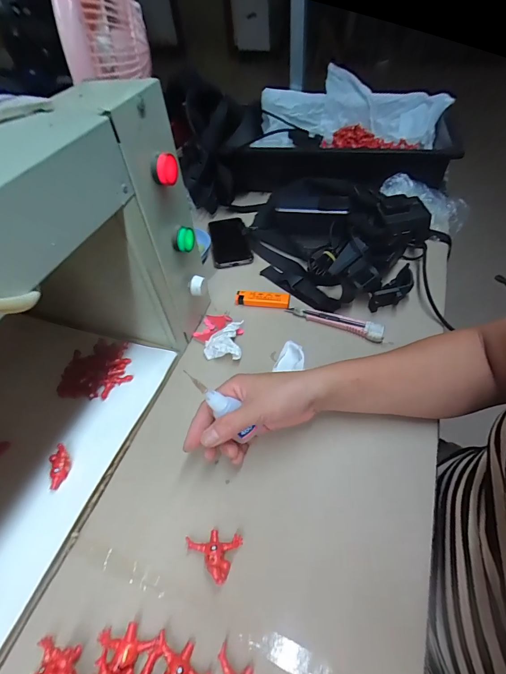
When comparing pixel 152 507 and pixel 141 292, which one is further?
pixel 141 292

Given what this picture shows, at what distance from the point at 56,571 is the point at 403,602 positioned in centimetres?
30.0

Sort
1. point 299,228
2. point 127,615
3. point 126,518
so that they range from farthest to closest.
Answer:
point 299,228 → point 126,518 → point 127,615

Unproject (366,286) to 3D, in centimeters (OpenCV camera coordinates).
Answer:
(15.8, -7.0, 46.8)

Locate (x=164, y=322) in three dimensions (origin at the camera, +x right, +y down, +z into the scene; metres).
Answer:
(-0.108, -0.017, 0.409)

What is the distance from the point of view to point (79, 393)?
403mm

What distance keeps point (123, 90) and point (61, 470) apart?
362 mm

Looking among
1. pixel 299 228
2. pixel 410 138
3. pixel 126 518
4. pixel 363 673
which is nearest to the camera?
pixel 363 673

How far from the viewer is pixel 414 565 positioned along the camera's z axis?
294 mm

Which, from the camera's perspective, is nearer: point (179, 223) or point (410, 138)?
point (179, 223)

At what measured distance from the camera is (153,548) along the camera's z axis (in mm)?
308

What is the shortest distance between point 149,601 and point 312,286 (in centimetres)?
41.7

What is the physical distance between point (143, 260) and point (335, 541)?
0.330 meters

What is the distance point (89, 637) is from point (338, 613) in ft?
0.671

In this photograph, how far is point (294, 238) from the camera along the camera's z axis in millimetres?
586

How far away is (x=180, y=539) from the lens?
31.2 centimetres

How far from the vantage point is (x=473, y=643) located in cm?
25.1

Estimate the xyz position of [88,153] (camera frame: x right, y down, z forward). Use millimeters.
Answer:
(-122, -136, 249)

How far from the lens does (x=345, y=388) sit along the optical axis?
33.6 cm

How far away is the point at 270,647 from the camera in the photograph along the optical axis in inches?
10.37

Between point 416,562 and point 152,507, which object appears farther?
point 152,507

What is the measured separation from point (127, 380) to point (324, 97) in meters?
0.789

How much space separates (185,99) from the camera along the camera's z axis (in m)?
0.639
